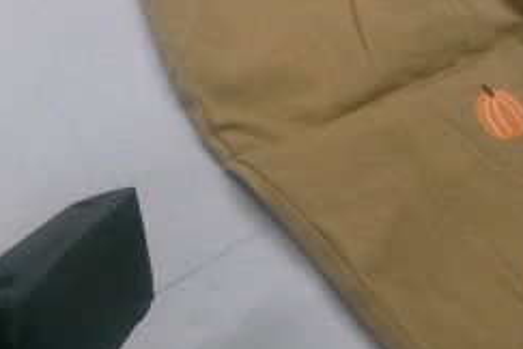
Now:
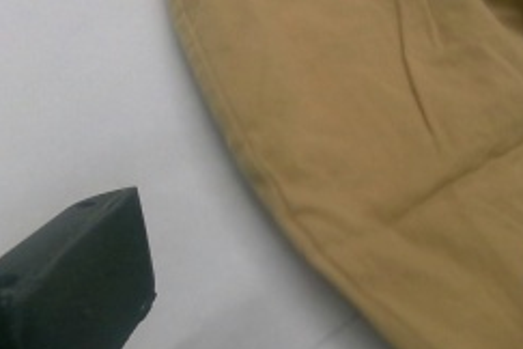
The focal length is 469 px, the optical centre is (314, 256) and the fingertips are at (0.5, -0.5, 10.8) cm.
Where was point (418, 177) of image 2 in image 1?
[350, 89]
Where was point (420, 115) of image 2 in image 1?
[359, 37]
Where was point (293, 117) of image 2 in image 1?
[233, 42]
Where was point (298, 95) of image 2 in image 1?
[238, 27]
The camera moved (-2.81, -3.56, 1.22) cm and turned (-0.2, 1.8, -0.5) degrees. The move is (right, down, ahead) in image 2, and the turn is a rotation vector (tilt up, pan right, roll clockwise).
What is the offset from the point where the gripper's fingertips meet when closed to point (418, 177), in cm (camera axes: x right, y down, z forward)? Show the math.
In image 1: (350, 89)
Lens distortion: small
Corrected for the turn = (350, 89) rotated by (0.2, -1.8, 0.5) degrees = (337, 88)
Shift in y = 88 - 177 = -89 px
Pixels from centre = 88 - 256 = -168 px
Depth = (focal length * move down - pixels from centre * move ahead) / shift = (469 * (-3.56) - (-168) * 1.22) / (-89) = (-1669.64 - (-204.96)) / (-89) = -1464.68 / (-89) = 16.5 cm
Right of the camera = (x - centre x) * depth / focal length = (418 - 314) * 16.5 / 469 = 3.7 cm
Down from the camera = (y - centre y) * depth / focal length = (177 - 256) * 16.5 / 469 = -2.8 cm
Offset = (right, down, depth) - fingertips = (3.7, -2.8, 16.5) - (0.5, -0.5, 10.8) = (3.2, -2.3, 5.7) cm
If I closed now, would that point be between the fingertips? no
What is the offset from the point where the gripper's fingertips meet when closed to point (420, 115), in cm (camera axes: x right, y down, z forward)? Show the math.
In image 1: (359, 37)
Lens distortion: small
Corrected for the turn = (359, 37) rotated by (0.2, -1.8, 0.5) degrees = (346, 36)
Shift in y = 36 - 115 = -79 px
Pixels from centre = 36 - 256 = -220 px
Depth = (focal length * move down - pixels from centre * move ahead) / shift = (469 * (-3.56) - (-220) * 1.22) / (-79) = (-1669.64 - (-268.4)) / (-79) = -1401.24 / (-79) = 17.7 cm
Right of the camera = (x - centre x) * depth / focal length = (420 - 314) * 17.7 / 469 = 4.0 cm
Down from the camera = (y - centre y) * depth / focal length = (115 - 256) * 17.7 / 469 = -5.3 cm
Offset = (right, down, depth) - fingertips = (4.0, -5.3, 17.7) - (0.5, -0.5, 10.8) = (3.5, -4.8, 6.9) cm
If I closed now, would that point be between the fingertips? no
